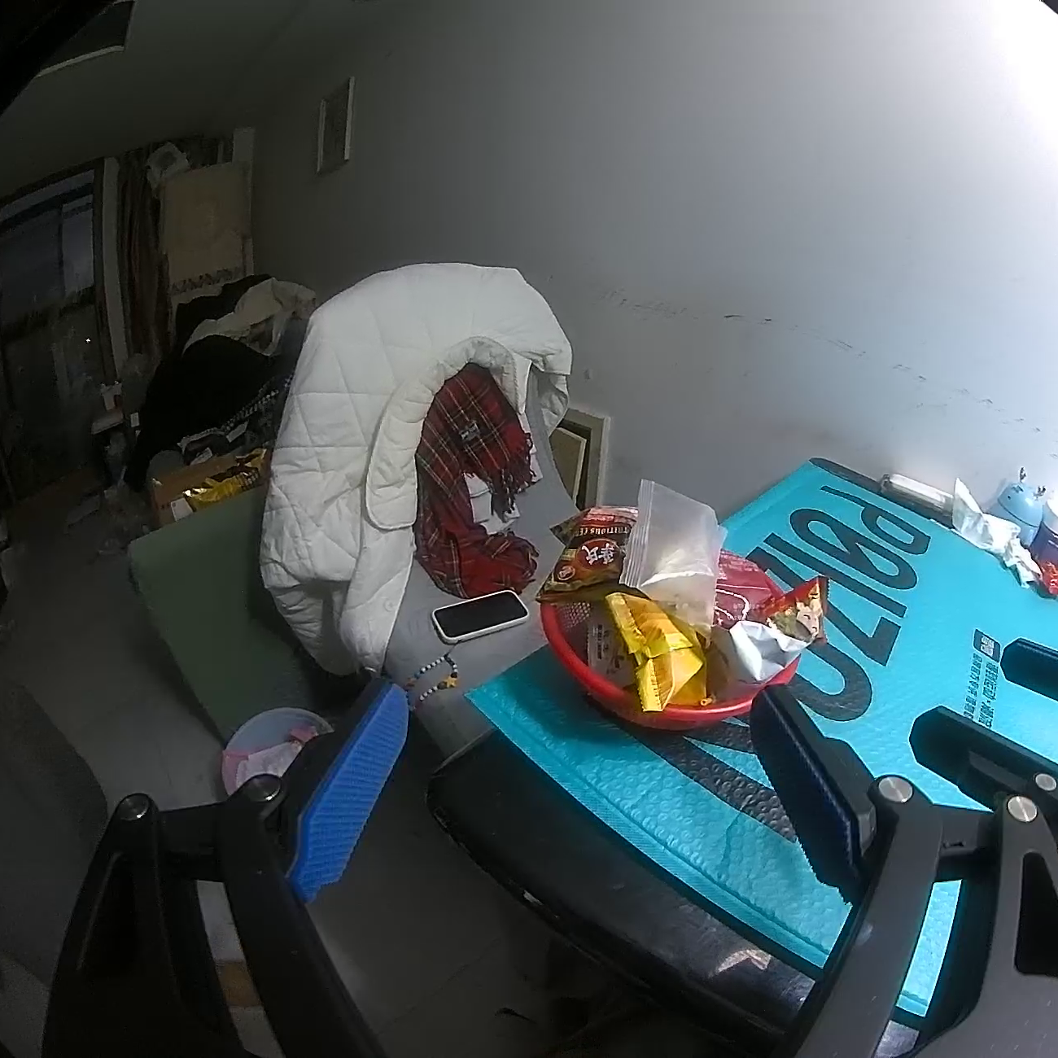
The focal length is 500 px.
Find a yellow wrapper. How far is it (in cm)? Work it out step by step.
Position in the image: (668, 655)
Opposite edges: (633, 655), (695, 634)
Apparent size = √((695 − 633)² + (655 − 634)²) = 65 px
True size ≈ 3.6 cm
Distance from the camera = focal length × true size ÷ apparent size = 500 × 3.6 ÷ 65 = 27.7 cm
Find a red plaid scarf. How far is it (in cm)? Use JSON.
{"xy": [474, 431], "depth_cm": 82.8}
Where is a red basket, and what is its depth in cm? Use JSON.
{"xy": [560, 618], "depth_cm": 31.4}
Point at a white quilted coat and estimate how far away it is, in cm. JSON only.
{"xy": [379, 351], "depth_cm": 67.6}
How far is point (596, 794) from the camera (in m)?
0.27
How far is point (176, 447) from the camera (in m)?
1.37
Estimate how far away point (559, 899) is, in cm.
22.2
